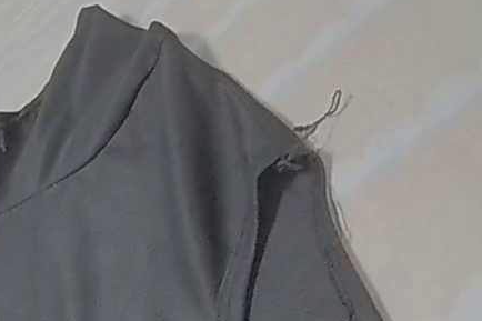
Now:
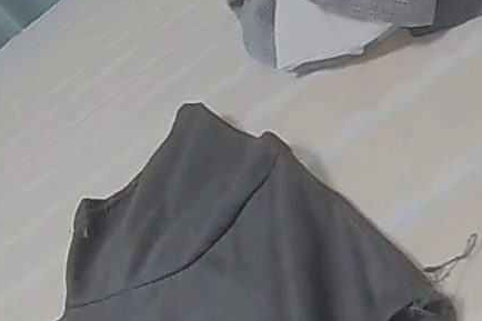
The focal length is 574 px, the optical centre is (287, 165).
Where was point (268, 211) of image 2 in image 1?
[156, 96]
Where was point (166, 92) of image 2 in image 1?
[71, 1]
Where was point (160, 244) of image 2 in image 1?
[67, 144]
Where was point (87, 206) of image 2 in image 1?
[0, 119]
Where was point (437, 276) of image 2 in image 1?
[306, 133]
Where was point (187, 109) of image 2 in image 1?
[85, 12]
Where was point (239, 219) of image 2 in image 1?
[134, 107]
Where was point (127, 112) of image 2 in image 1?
[37, 27]
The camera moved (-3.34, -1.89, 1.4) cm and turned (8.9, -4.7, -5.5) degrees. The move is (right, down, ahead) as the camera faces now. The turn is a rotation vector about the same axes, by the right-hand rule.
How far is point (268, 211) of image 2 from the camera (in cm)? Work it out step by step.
In image 1: (156, 96)
Lens distortion: small
With the camera's turn undone = (156, 96) rotated by (-8.9, 4.7, 5.5) degrees = (208, 176)
Parallax in x = 208 - 268 = -60 px
Pixels from centre = 208 - 287 = -79 px
Depth = (focal length × move right - pixels from centre × move ahead) / parallax = (574 × (-3.34) - (-79) × 1.4) / (-60) = (-1917.16 - (-110.6)) / (-60) = -1806.56 / (-60) = 30.1 cm
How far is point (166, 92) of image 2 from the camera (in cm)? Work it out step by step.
In image 1: (71, 1)
Lens distortion: too large to triangulate
Depth by eye ≈ 52.3 cm
